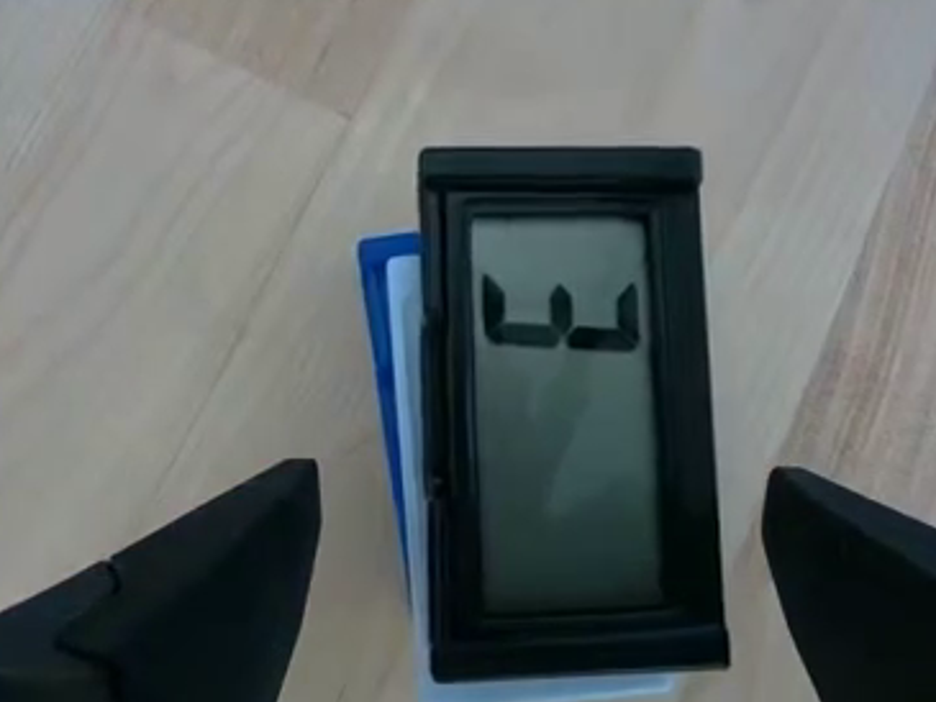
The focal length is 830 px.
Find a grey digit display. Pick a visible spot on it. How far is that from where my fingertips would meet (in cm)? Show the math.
Where the fingertips would meet: pixel (538, 499), depth ≈ 11.0 cm
Grey digit display: pixel (560, 267), depth ≈ 10.3 cm
Ahead = object depth − fingertip depth = 10.3 − 11.0 = -0.7 cm
Right of the fingertips ≈ 0.2 cm
Down from the fingertips ≈ -3.0 cm
Distance = √(ahead² + right² + down²) = √((-0.7)² + 0.2² + (-3.0)²) = 3.1 cm
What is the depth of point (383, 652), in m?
0.139
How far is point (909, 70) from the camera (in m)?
0.162
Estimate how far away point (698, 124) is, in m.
0.156
